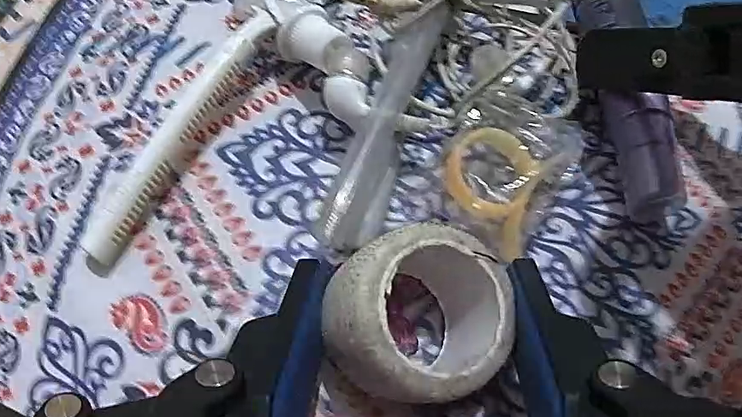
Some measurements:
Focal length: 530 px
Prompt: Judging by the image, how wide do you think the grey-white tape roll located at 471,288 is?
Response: I'd say 3.8 centimetres.

